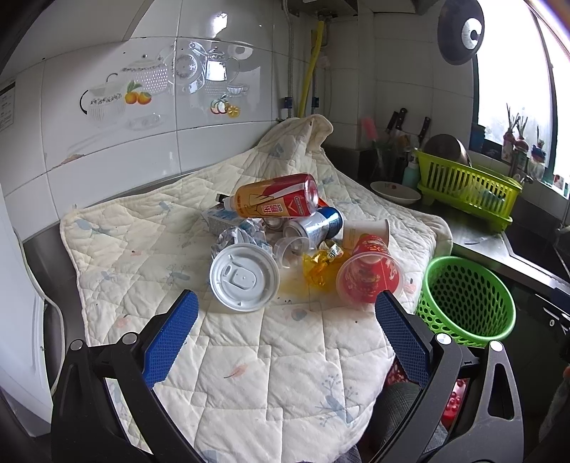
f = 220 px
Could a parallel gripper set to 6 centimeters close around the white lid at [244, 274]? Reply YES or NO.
NO
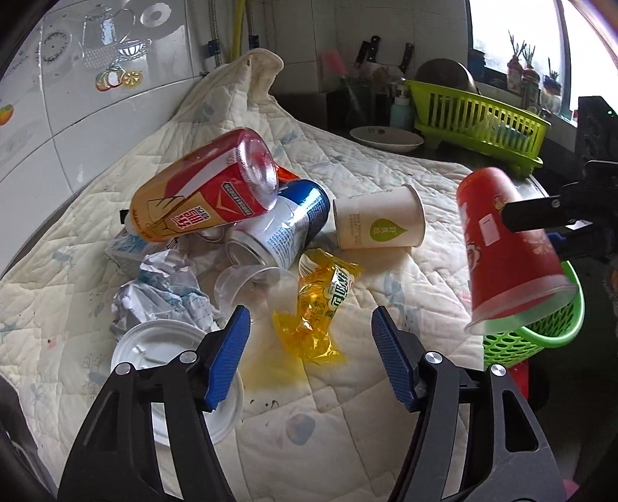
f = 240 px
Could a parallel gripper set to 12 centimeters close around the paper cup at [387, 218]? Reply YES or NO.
YES
